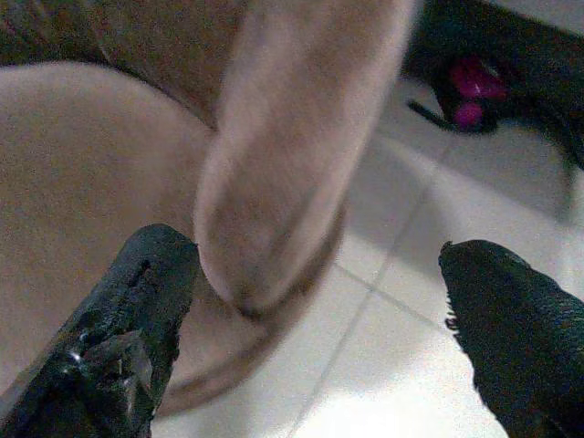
Input: What is the Euclidean distance between pixel (417, 392) and pixel (383, 271)?
[A] 190 millimeters
[B] 286 millimeters
Output: [B] 286 millimeters
Input: Less than 300 millimeters from the camera: is that where pixel (417, 392) is?
[A] No
[B] Yes
Output: [A] No
Input: I'm trying to tell which is farther from the camera, pixel (165, 150) or pixel (31, 342).
[A] pixel (165, 150)
[B] pixel (31, 342)
Output: [A] pixel (165, 150)
Input: Along the viewing direction, how far away is pixel (383, 271)?
[A] 217 millimeters
[B] 1972 millimeters
[C] 945 millimeters
[D] 453 millimeters
Output: [C] 945 millimeters
Input: If you measured from the camera, how much farther would pixel (327, 388) be than pixel (26, 93)?
[A] 106 millimeters
[B] 158 millimeters
Output: [B] 158 millimeters
Input: Give me the direct distance from pixel (267, 296) to pixel (26, 93).
[A] 1129 millimeters
[B] 539 millimeters
Output: [B] 539 millimeters
Input: What's the depth to pixel (267, 296)?
[A] 207 millimeters
[B] 52 millimeters
[C] 103 millimeters
[D] 413 millimeters
Output: [D] 413 millimeters
Input: Let me check the distance from pixel (327, 388) to pixel (165, 150).
[A] 565 millimeters
[B] 262 millimeters
Output: [A] 565 millimeters
